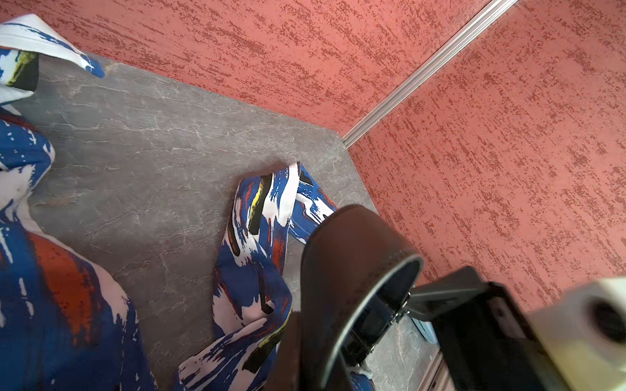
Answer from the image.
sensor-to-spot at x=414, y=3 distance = 542 millimeters
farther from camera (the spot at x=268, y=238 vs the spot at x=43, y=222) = the spot at x=268, y=238
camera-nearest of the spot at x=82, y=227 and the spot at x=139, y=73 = the spot at x=82, y=227
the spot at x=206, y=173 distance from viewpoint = 405 millimeters
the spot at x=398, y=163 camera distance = 833 millimeters
